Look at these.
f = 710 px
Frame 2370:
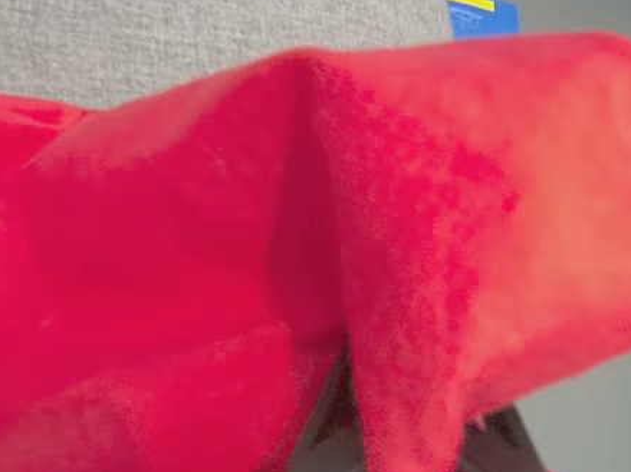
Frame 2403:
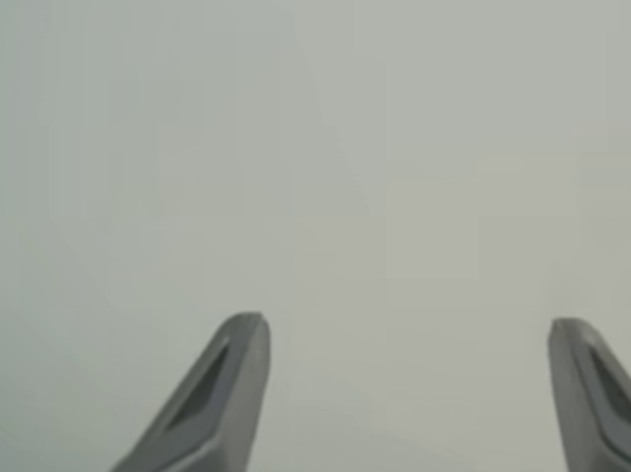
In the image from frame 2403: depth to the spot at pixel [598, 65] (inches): 13.1
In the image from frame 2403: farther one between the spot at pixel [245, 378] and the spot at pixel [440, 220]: spot at pixel [440, 220]
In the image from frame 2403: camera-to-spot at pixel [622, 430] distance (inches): 3.0
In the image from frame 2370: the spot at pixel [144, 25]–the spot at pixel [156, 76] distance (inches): 0.6
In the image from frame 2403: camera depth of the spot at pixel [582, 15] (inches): 13.1
